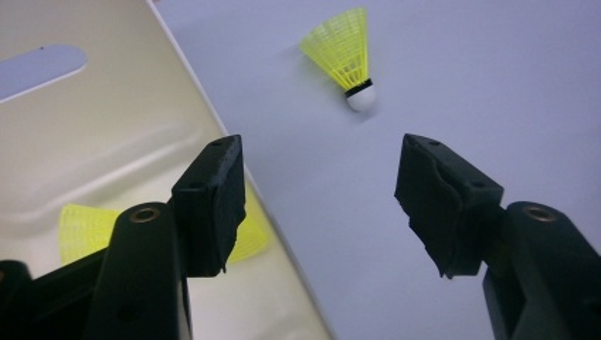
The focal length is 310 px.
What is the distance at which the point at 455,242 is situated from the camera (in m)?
0.078

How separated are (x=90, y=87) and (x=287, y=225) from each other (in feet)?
0.694

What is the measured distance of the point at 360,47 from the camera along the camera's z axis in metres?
0.261

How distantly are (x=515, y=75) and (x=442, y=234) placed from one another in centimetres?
32.0

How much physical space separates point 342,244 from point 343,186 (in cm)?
5.0

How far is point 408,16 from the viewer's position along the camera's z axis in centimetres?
32.4

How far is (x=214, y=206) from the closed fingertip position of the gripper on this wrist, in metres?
0.042

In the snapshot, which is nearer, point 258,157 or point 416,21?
point 258,157

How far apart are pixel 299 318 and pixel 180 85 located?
0.225 metres

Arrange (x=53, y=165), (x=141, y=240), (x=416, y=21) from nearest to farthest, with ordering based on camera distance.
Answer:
1. (x=141, y=240)
2. (x=53, y=165)
3. (x=416, y=21)

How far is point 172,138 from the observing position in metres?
0.265

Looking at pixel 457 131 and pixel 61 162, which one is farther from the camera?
pixel 457 131

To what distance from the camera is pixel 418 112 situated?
11.72 inches

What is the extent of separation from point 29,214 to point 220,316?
0.170m

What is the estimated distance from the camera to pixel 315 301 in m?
0.249

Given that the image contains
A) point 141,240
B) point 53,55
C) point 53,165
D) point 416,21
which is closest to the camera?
point 141,240

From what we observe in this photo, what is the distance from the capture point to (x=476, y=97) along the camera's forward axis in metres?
0.307

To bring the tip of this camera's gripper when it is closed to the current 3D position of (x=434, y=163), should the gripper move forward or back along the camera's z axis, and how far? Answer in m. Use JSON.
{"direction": "back", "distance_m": 0.020}

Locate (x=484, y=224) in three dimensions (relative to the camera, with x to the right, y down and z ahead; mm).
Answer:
(46, 14, 76)

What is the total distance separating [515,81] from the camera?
1.036ft

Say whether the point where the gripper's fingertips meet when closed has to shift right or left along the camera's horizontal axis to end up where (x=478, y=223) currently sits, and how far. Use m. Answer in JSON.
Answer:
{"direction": "right", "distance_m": 0.040}

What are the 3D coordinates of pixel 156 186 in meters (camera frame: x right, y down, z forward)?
(-0.120, 0.013, 0.256)

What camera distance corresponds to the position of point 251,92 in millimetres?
288

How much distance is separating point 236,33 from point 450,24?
226 mm

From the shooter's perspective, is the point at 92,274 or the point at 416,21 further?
the point at 416,21

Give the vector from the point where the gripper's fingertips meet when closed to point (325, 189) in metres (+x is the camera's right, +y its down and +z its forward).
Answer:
(0.017, 0.021, 0.164)

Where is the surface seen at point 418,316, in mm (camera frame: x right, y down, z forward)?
(98, 121, 253)
